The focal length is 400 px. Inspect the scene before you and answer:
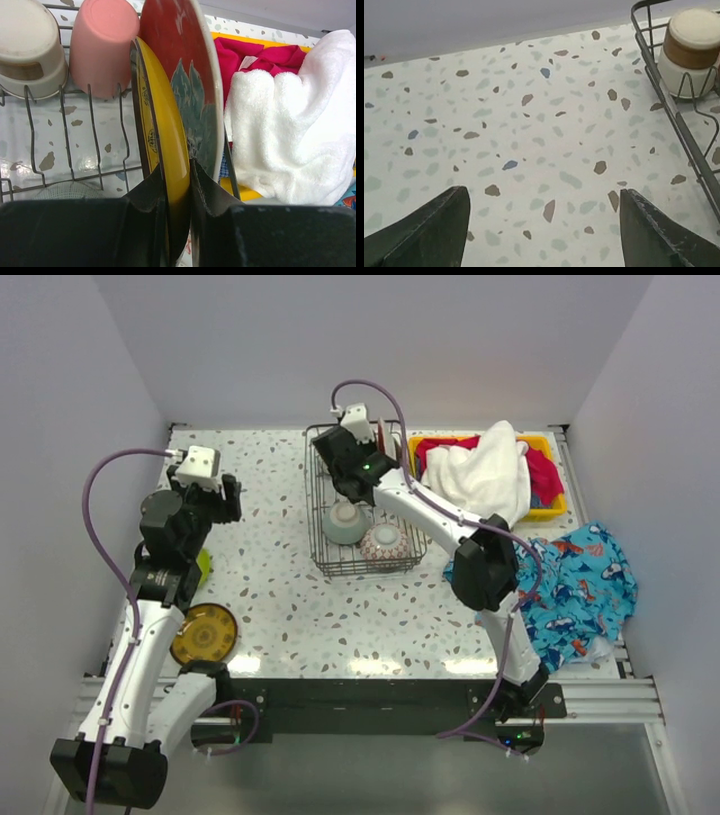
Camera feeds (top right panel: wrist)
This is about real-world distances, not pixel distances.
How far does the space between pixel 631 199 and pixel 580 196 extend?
0.338m

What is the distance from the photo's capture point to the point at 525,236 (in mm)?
445

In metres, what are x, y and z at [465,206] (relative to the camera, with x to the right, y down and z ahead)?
(-0.027, 0.026, 0.146)

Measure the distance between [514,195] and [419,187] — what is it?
0.118 metres

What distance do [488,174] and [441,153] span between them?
0.074 m

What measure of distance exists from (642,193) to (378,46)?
1.546 feet

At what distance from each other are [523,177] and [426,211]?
0.371 meters

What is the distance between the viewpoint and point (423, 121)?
0.558 meters

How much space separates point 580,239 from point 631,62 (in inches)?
10.60

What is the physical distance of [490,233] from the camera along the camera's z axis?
453 mm

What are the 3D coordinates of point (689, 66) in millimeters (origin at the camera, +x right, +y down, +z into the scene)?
(167, -76, 445)

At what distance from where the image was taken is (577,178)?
477 millimetres

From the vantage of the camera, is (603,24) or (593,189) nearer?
(593,189)

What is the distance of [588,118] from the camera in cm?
52.3

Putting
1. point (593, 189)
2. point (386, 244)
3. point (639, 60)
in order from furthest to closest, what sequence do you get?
point (639, 60)
point (593, 189)
point (386, 244)

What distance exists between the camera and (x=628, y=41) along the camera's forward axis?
0.592 m

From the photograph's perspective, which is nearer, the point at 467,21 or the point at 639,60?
the point at 639,60

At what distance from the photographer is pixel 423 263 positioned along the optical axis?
0.335 ft

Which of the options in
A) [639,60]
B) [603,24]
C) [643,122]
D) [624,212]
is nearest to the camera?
[624,212]

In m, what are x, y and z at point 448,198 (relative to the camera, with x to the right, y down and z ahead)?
(-0.030, 0.021, 0.131)

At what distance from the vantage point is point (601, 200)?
457 mm

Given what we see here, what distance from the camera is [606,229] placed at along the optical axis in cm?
43.7

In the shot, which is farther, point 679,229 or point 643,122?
point 643,122
